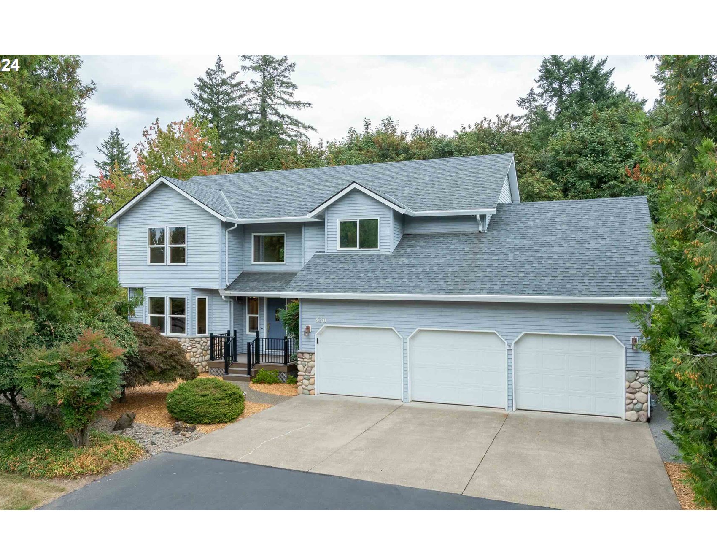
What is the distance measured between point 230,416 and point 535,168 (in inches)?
783

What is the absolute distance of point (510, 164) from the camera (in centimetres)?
1701

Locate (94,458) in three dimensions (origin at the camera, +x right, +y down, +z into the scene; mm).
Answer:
(-4464, 3196, 8285)

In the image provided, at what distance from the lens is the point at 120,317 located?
12.0 meters

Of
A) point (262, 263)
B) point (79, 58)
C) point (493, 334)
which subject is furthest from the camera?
point (262, 263)

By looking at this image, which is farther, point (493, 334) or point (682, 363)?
point (493, 334)

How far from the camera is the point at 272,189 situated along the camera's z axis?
63.8 feet

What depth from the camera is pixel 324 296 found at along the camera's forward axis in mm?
13274

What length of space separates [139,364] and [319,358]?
4567 millimetres

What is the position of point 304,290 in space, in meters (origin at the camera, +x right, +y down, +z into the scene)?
(-1.49, 0.61, 13.53)

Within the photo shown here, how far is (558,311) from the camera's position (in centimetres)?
1135

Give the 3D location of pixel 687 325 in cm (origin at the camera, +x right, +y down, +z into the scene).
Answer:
(456, 78, 670)

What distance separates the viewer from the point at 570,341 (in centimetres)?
1133

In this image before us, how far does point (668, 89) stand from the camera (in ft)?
21.2

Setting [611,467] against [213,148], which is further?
[213,148]

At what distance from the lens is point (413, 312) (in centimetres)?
1270

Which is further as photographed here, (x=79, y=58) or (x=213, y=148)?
(x=213, y=148)

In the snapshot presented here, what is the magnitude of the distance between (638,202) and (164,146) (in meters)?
25.0

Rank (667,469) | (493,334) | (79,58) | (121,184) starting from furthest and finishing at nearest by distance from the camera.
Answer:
1. (121,184)
2. (493,334)
3. (79,58)
4. (667,469)

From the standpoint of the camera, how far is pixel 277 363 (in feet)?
50.9

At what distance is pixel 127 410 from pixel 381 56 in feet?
40.4

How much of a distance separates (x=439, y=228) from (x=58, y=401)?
10746mm

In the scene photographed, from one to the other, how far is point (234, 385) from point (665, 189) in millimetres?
9861
